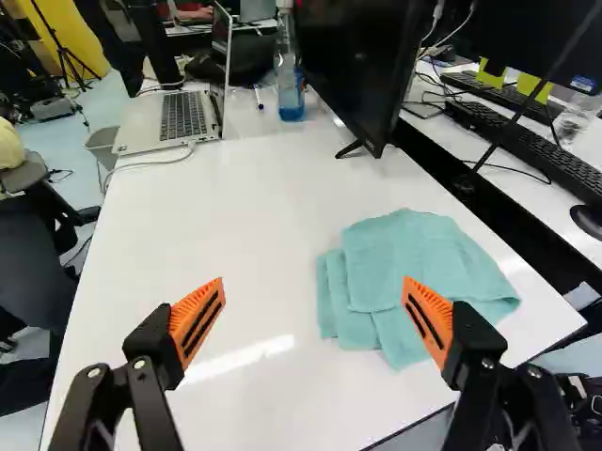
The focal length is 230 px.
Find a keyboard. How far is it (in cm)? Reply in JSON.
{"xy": [182, 117], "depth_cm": 56.7}
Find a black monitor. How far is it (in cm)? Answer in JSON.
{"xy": [358, 44], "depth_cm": 37.5}
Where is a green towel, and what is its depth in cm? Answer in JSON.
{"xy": [423, 246], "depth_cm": 27.9}
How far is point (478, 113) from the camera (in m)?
0.555
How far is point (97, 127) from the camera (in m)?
2.174
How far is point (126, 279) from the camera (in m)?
0.294
